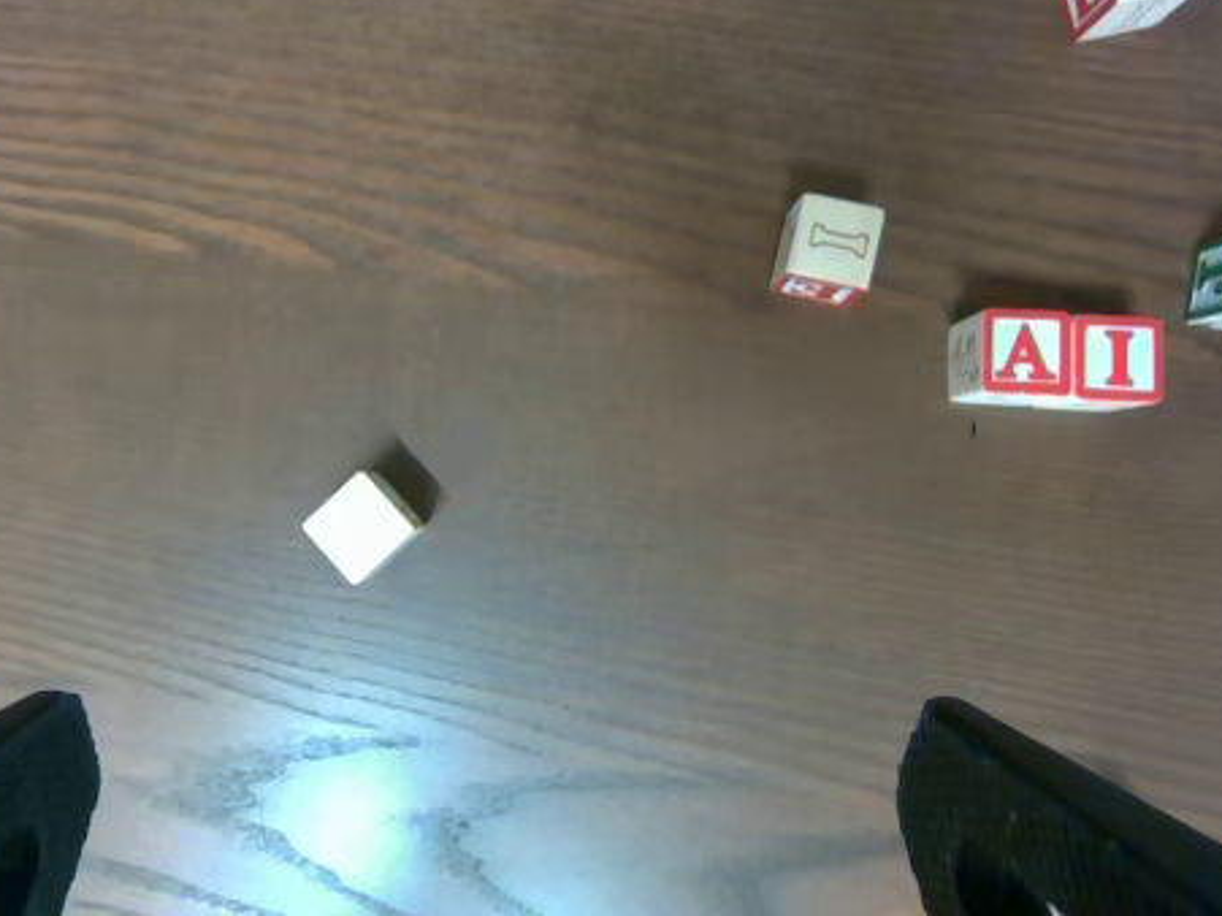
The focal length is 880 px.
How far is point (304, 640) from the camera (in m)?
0.350
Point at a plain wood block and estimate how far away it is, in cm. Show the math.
Location: (364, 524)
Edges: (331, 557), (394, 494)
Size in pixels = √((394 − 331)² + (557 − 494)²) = 89 px
Physical size ≈ 3.3 cm
Distance = focal length × physical size / size in pixels = 880 × 3.3 / 89 = 32.6 cm
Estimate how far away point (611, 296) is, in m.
0.348
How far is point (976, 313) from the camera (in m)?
0.334
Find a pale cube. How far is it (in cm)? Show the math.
Location: (827, 250)
Edges: (780, 239), (873, 260)
Size in pixels = √((873 − 780)² + (260 − 239)²) = 95 px
Physical size ≈ 3.3 cm
Distance = focal length × physical size / size in pixels = 880 × 3.3 / 95 = 30.6 cm
